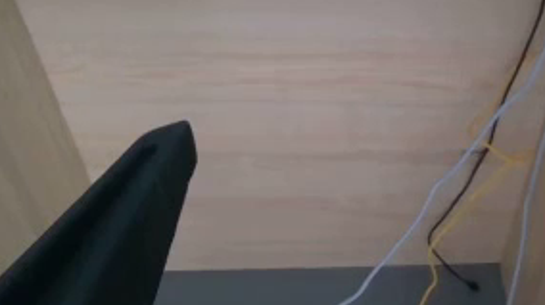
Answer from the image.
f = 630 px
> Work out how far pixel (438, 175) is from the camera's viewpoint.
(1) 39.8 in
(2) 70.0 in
1
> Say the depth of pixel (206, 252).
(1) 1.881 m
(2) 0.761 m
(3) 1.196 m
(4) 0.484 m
3
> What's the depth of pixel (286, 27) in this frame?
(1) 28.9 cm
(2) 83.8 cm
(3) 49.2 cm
2
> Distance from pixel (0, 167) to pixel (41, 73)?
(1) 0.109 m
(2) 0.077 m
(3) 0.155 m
3
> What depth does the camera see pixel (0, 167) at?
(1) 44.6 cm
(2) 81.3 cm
2
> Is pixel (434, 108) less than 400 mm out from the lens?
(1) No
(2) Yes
1
